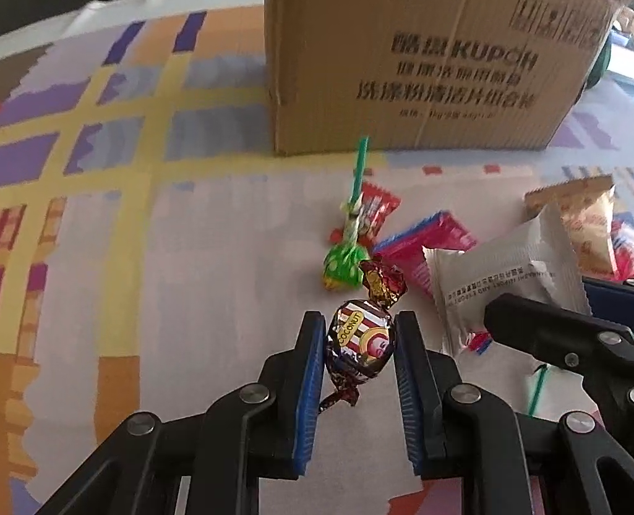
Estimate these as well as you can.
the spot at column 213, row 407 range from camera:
8.0 centimetres
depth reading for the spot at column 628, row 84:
191.0 centimetres
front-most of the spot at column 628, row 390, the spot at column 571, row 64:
the spot at column 628, row 390
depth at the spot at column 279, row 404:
8.3 centimetres
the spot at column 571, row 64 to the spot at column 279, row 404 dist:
27.5 centimetres
